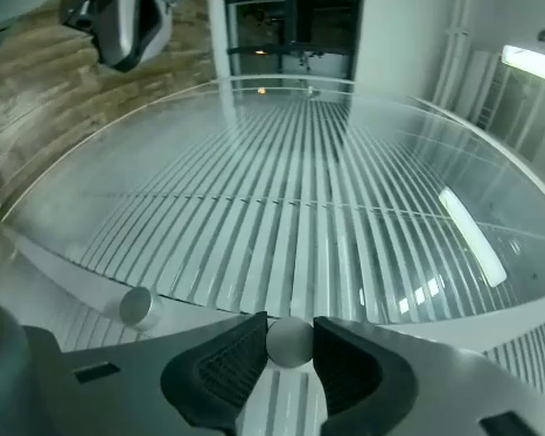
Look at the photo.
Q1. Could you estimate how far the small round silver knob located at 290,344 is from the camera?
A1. 99 millimeters

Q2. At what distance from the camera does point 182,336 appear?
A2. 66 millimeters

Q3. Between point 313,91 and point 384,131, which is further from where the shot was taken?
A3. point 313,91

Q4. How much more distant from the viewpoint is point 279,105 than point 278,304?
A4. 480 millimeters

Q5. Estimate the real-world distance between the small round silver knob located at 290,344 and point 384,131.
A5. 595 millimeters

